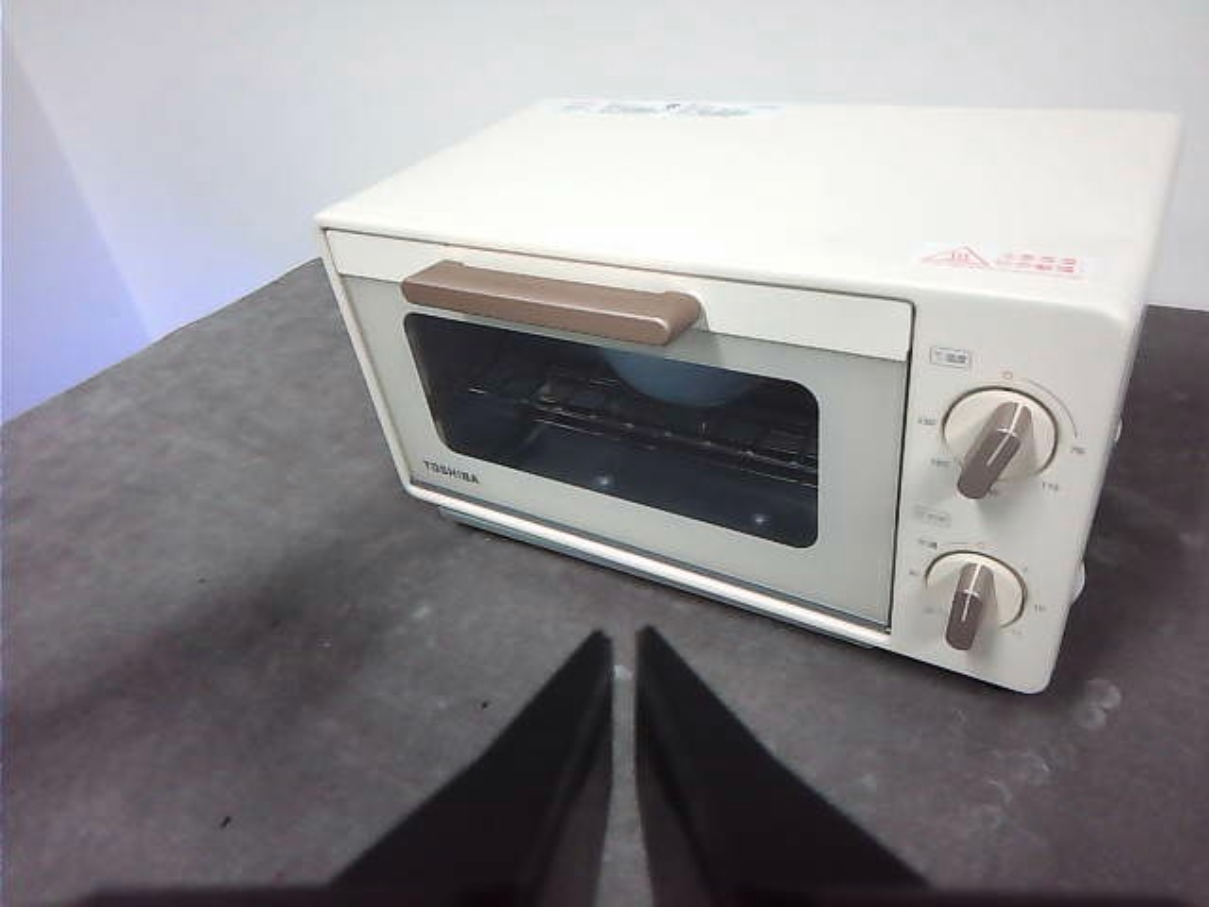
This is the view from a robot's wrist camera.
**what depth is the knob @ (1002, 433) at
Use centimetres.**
Maybe 27.7 centimetres.

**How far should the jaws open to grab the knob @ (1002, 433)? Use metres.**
Roughly 0.033 metres.

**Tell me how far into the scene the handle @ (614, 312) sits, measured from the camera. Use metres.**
The depth is 0.326 metres.

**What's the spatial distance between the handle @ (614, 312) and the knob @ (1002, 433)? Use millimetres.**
roughly 143 millimetres

